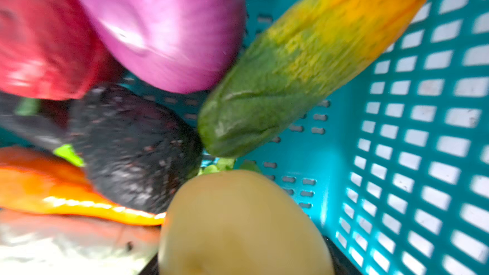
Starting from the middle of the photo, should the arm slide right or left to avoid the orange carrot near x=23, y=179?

Right

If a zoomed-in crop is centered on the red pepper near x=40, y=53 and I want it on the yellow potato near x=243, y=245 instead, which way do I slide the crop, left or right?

Right

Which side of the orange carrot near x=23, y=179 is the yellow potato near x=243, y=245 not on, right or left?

Left

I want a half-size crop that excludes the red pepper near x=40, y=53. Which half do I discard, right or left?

Left

